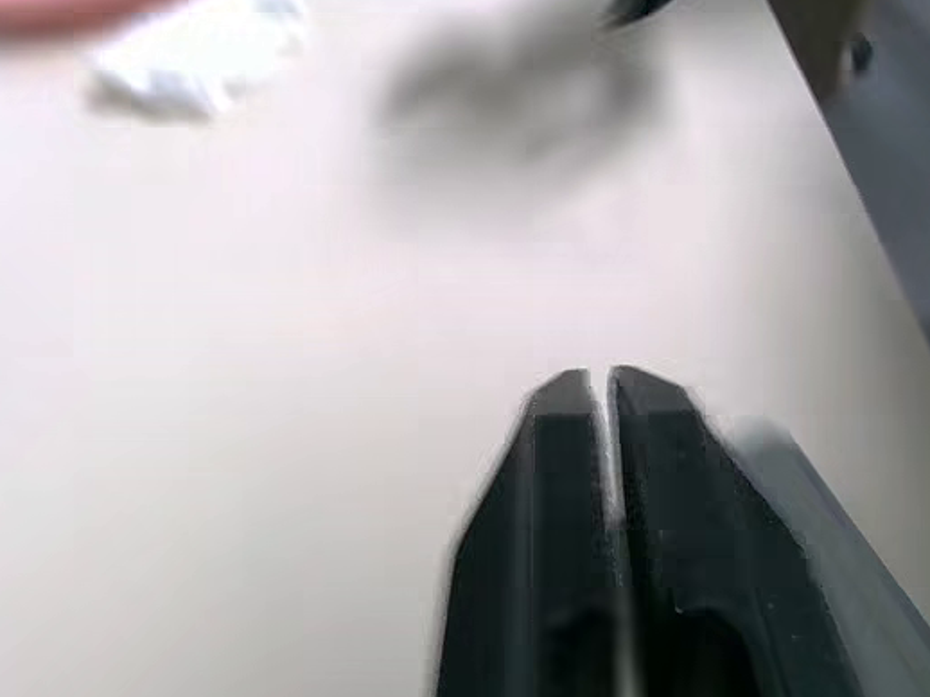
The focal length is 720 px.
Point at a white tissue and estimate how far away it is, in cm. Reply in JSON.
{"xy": [193, 58], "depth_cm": 32.7}
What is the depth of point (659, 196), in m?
0.254
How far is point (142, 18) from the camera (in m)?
0.369
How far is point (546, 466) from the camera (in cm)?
7.1
